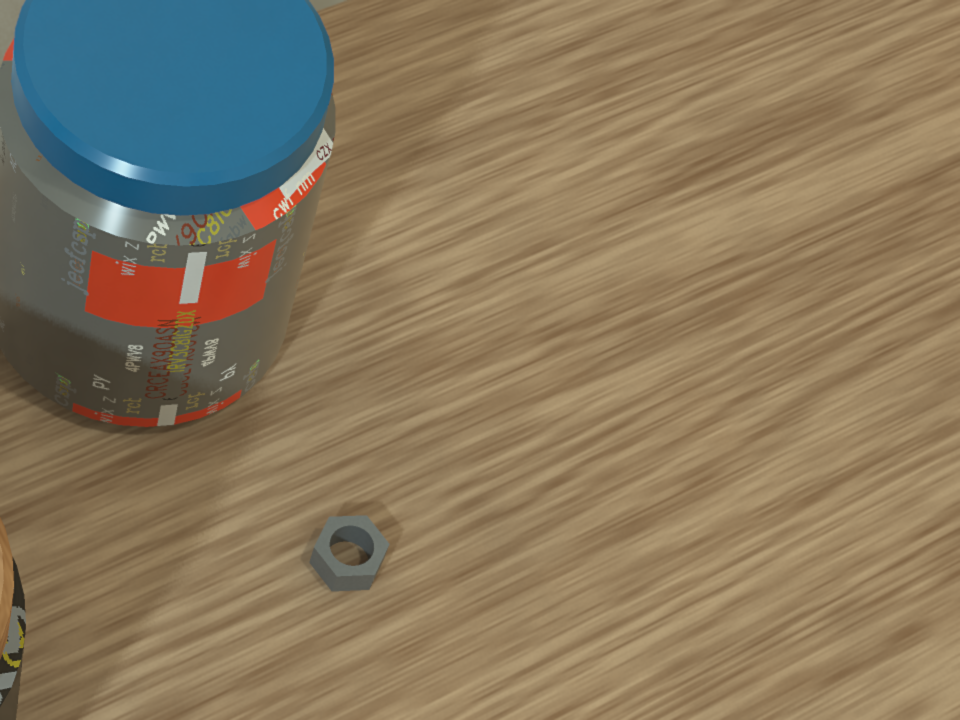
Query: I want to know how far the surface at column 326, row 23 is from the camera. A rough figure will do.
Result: 70 centimetres
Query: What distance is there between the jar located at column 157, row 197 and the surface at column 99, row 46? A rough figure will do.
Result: 4 centimetres
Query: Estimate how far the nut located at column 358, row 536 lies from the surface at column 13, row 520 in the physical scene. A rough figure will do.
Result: 8 centimetres
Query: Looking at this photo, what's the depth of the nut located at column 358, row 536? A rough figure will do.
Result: 62 centimetres
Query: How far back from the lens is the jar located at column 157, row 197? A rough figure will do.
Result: 54 centimetres
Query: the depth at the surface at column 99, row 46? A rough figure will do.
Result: 55 centimetres
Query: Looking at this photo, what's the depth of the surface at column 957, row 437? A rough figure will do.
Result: 67 centimetres
